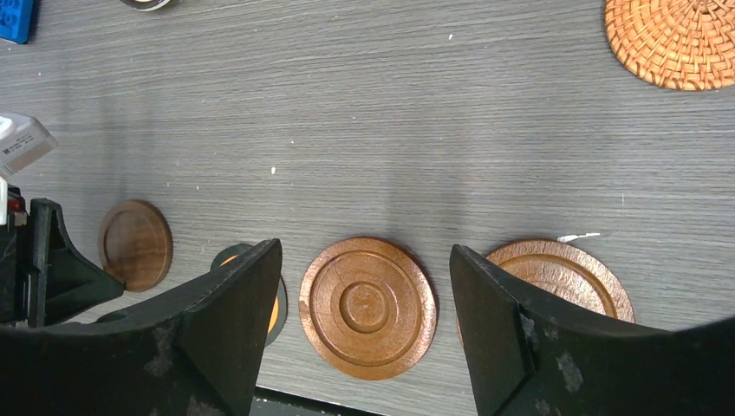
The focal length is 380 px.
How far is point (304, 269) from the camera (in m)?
0.310
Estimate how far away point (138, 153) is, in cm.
36.0
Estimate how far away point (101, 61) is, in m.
0.371
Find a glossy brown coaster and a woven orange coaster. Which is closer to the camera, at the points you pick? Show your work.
Glossy brown coaster: pixel (366, 298), depth: about 28.9 cm
Woven orange coaster: pixel (669, 35), depth: about 22.5 cm
Depths: 22.5 < 28.9
Closer to the camera: woven orange coaster
